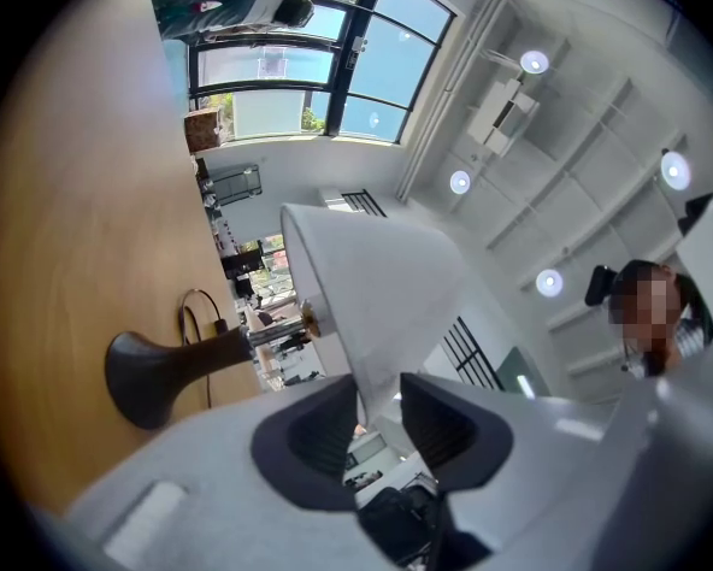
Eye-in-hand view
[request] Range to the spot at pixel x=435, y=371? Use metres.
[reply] 2.3 m
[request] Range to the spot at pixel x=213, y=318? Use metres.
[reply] 0.3 m
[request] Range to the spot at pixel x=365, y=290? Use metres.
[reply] 0.1 m
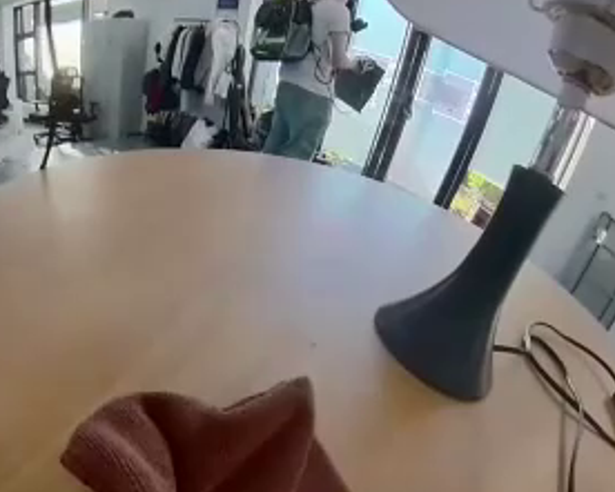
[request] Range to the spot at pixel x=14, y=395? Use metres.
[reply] 0.1 m
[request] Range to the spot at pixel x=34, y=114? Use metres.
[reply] 3.9 m
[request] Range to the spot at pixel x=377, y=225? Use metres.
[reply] 0.5 m
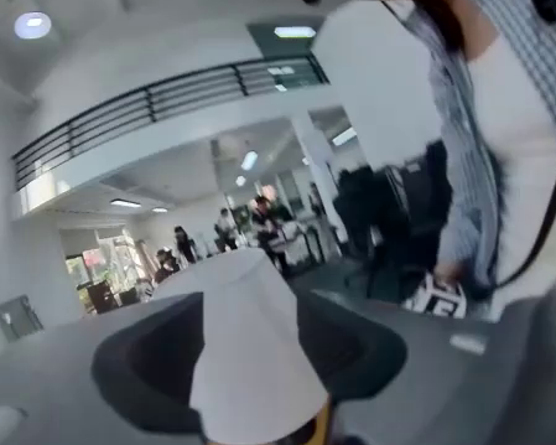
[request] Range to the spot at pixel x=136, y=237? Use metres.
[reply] 4.0 m
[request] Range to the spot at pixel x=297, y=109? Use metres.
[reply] 2.5 m
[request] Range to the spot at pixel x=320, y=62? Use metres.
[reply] 2.6 m
